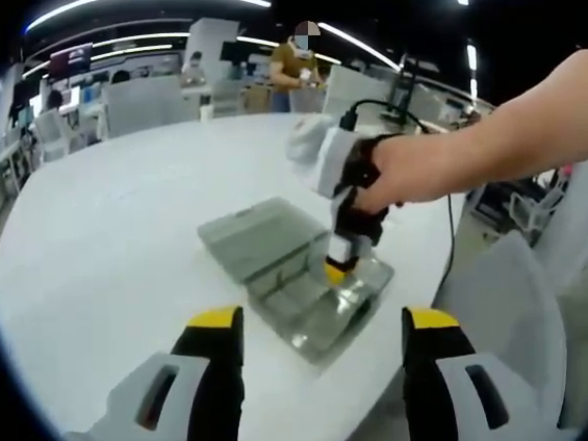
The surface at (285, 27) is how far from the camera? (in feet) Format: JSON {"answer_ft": 11.3}
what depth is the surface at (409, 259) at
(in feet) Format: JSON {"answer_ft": 1.2}
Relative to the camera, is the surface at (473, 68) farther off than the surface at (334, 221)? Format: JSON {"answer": true}
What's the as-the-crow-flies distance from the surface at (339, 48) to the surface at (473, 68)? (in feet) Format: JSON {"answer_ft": 9.5}
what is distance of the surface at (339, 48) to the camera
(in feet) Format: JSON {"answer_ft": 11.7}
